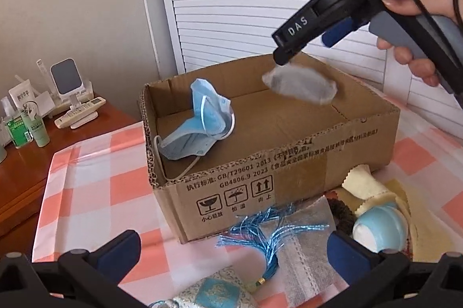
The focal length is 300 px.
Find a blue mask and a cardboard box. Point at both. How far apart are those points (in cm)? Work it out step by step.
Blue mask: at (212, 123), depth ≈ 35.7 cm
Cardboard box: at (289, 150), depth ≈ 24.1 cm
Gap across the image ≈ 8.1 cm
Depth gap = 35.7 − 24.1 = 11.6 cm
Distance = √(gap across the image² + depth gap²) = √(8.1² + 11.6²) = 14.1 cm
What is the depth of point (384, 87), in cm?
46.4
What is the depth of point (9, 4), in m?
0.556
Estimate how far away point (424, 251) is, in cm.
20.0
